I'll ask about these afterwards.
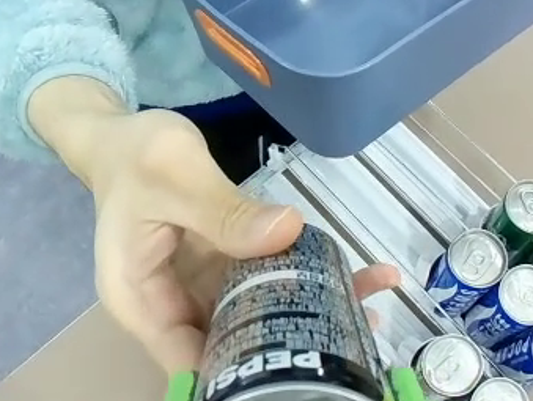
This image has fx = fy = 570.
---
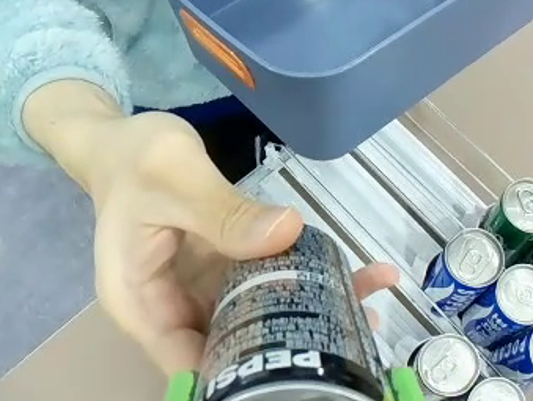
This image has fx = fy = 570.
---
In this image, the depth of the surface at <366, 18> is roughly 17.9 inches.
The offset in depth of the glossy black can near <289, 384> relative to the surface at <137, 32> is -17.1 inches.
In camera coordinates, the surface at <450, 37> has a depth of 14.0 inches.
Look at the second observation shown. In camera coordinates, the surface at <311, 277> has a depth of 6.1 inches.
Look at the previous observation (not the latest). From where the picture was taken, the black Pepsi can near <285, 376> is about 4.3 inches away.
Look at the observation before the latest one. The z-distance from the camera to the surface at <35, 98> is 11.5 inches.
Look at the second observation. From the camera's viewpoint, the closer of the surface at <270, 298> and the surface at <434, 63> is the surface at <270, 298>.
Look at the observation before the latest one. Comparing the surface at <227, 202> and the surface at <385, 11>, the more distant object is the surface at <385, 11>.
